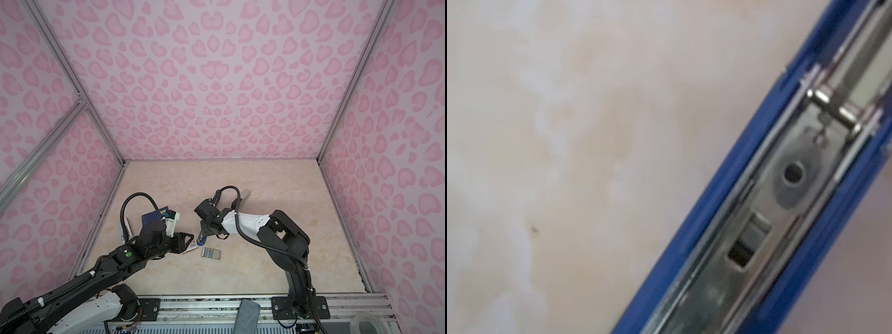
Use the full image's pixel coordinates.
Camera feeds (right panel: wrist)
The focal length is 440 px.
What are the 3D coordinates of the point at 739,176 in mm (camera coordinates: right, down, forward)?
(16, 2, 98)

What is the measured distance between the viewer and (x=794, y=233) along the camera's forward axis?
0.305 feet

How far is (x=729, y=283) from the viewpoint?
0.318 ft

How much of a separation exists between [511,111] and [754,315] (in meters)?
0.087

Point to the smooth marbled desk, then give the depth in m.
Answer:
(474, 41), 0.140 m

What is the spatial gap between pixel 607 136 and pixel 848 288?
7.4cm

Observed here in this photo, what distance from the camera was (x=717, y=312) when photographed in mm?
98

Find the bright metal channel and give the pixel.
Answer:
[746, 244]

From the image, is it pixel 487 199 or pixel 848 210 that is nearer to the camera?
pixel 848 210

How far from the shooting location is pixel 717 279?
3.86 inches

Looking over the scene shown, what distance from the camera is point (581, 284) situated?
129 millimetres

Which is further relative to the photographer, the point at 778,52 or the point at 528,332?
the point at 528,332

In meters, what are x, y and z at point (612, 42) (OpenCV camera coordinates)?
(-0.014, -0.032, 0.125)

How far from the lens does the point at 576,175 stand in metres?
0.129

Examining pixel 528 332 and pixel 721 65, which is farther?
pixel 528 332

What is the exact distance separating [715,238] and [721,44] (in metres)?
0.048

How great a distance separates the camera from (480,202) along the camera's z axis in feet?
0.458

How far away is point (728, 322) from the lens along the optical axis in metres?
0.097

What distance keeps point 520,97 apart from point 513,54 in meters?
0.012
